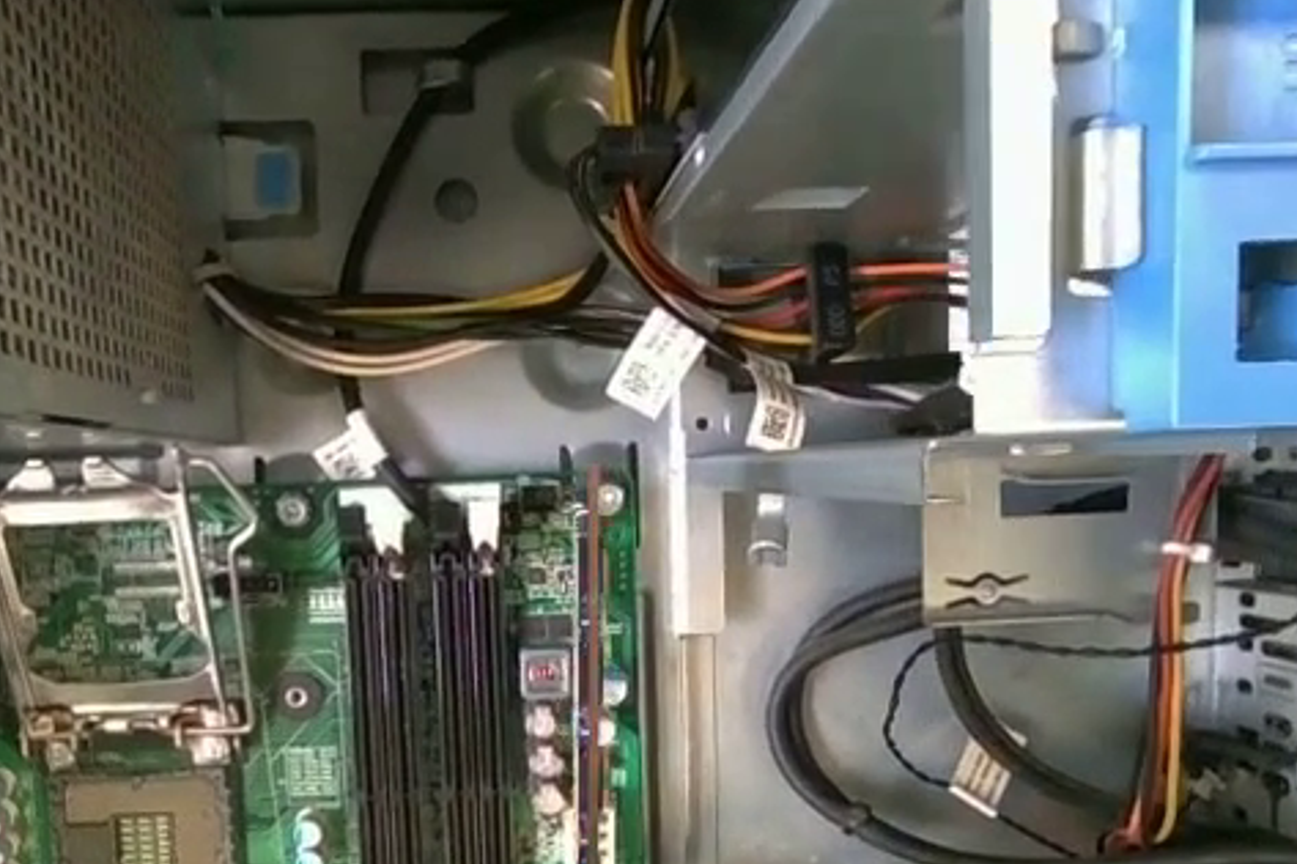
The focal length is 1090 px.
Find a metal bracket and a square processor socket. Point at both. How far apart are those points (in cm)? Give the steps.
Metal bracket: pixel (185, 709), depth ≈ 24.8 cm
Square processor socket: pixel (146, 857), depth ≈ 25.5 cm
Offset in the image plane ≈ 3.8 cm
Depth offset = 25.5 − 24.8 = 0.7 cm
Distance = √(offset in the image plane² + depth offset²) = √(3.8² + 0.7²) = 3.9 cm
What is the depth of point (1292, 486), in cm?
22.3
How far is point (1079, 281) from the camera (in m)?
0.106
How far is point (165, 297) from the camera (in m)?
0.201
